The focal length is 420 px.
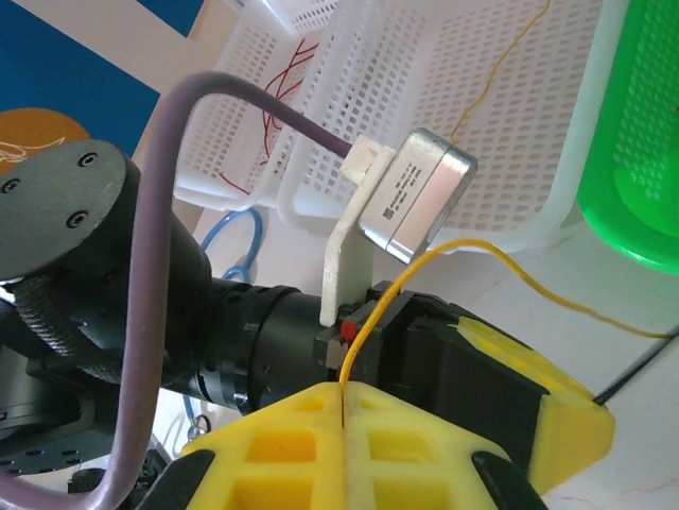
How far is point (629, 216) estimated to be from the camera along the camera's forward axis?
21.3 centimetres

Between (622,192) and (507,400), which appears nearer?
(507,400)

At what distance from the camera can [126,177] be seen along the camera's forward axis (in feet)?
0.42

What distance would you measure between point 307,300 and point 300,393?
9.1 centimetres

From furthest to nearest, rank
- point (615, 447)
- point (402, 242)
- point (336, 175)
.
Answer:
1. point (336, 175)
2. point (615, 447)
3. point (402, 242)

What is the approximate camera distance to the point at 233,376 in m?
0.16

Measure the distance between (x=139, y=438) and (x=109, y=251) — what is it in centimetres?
5.4

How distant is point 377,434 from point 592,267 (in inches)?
11.47

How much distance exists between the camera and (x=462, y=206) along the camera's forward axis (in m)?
0.38

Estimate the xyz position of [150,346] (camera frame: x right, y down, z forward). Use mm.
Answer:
(-46, 22, 102)

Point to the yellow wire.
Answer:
(423, 259)

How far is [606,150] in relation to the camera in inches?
9.03

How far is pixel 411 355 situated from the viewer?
0.481ft

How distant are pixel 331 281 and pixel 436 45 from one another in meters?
0.42

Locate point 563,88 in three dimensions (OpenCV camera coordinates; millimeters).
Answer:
(194, -142, 353)

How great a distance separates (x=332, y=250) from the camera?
0.490 ft

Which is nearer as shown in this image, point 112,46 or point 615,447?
point 615,447

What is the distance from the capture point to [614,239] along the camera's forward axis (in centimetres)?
21.0
